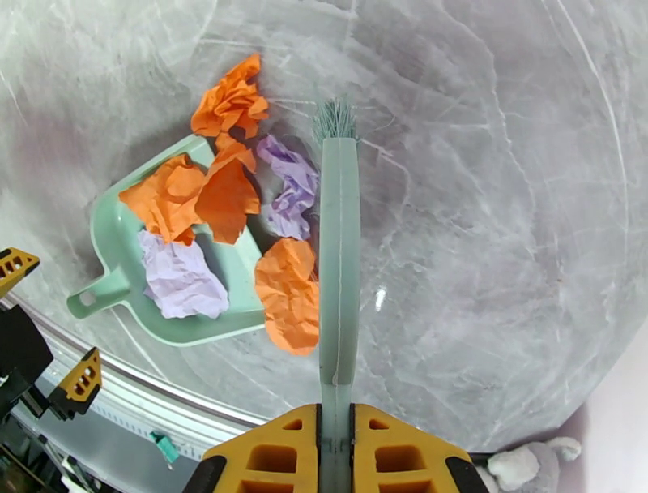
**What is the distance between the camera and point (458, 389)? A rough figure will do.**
roughly 30cm

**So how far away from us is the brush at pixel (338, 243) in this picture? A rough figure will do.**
roughly 8cm

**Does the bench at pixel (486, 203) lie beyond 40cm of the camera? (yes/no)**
no

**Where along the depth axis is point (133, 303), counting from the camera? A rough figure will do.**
roughly 25cm

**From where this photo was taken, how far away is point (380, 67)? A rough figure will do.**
roughly 19cm

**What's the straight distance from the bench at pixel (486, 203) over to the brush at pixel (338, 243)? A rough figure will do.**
roughly 19cm

